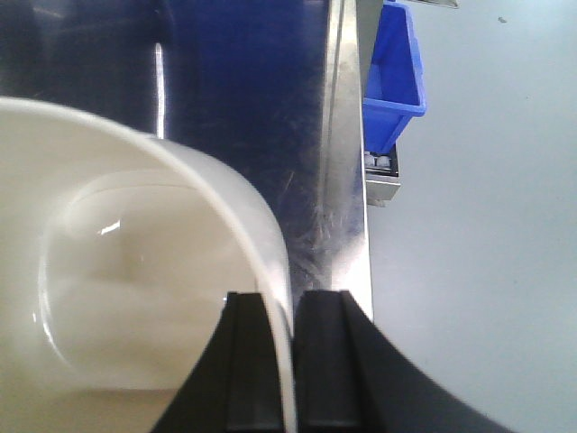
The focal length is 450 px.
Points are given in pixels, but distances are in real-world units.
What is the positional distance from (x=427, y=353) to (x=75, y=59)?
937mm

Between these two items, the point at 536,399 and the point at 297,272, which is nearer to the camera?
the point at 297,272

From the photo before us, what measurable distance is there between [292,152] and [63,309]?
0.712 ft

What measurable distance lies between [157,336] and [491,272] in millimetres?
1109

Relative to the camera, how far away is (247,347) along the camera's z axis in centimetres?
8.8

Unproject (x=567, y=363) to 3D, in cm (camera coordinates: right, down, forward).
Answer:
(64.2, 37.4, 103.1)

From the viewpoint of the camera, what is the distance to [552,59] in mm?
1519

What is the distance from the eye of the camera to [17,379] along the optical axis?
0.510 ft

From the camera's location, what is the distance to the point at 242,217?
0.106 meters

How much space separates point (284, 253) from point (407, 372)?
2.28 inches

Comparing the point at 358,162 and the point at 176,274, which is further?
the point at 358,162

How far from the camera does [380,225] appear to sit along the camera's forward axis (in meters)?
1.160

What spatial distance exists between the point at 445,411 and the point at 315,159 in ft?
0.950

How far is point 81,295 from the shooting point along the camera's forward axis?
0.172 m

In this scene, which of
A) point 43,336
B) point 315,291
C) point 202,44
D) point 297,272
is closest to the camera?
point 315,291

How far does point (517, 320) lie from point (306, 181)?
951 millimetres

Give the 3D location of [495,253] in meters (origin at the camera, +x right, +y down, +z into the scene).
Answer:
(0.529, 0.132, 1.146)

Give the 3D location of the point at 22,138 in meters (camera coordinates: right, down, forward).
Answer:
(-0.077, -0.018, 0.130)

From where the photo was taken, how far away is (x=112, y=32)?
16.45 inches

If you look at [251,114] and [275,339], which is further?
[251,114]

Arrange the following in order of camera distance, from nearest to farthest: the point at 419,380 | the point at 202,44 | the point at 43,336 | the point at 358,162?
the point at 419,380 < the point at 43,336 < the point at 358,162 < the point at 202,44

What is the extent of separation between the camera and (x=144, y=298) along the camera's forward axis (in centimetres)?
17.5

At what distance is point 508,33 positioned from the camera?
5.169 feet
